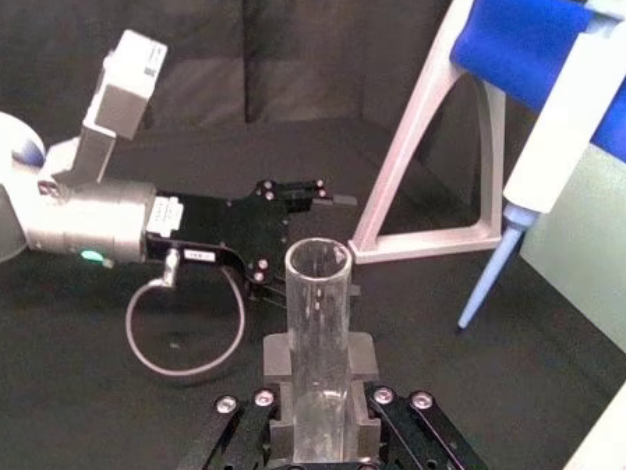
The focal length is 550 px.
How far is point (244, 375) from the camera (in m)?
0.41
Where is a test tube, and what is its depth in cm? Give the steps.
Pixel: (319, 264)
Opposite edges: (290, 350), (347, 350)
Apparent size = 347 - 290 = 57 px
Real size ≈ 1.5 cm
Distance from the camera = focal length · real size / apparent size = 550 · 1.5 / 57 = 14.5 cm
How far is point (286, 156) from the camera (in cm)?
73.7
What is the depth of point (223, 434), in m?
0.12
